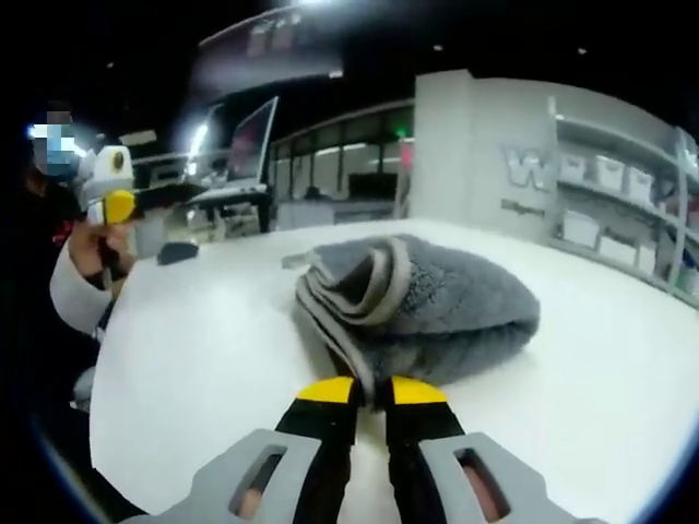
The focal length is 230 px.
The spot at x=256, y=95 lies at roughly 47.0 cm from the camera.
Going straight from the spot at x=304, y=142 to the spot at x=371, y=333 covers 548.5 cm.
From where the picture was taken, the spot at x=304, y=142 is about 454.3 cm away.
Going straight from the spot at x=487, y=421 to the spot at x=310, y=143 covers 534.7 cm.
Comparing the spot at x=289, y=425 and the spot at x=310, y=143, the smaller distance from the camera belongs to the spot at x=289, y=425.
